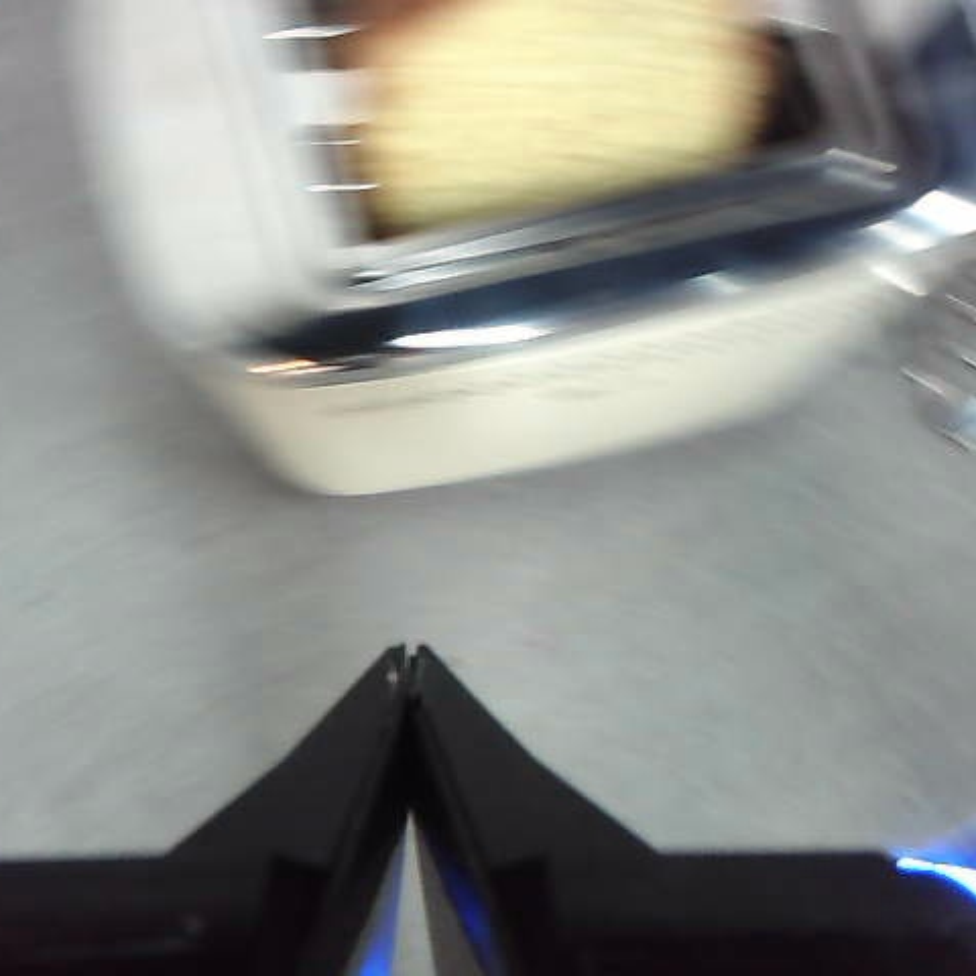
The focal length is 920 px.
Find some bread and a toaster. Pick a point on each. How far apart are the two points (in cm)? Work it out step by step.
Bread: pixel (511, 106), depth ≈ 24.8 cm
Toaster: pixel (629, 320), depth ≈ 24.3 cm
Difference across the image ≈ 6.6 cm
Depth difference = 24.8 - 24.3 = 0.5 cm
Straight-line distance = √(difference across the image² + depth difference²) = √(6.6² + 0.5²) = 6.6 cm
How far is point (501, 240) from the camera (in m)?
0.238
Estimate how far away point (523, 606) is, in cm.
40.4
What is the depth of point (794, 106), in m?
0.256
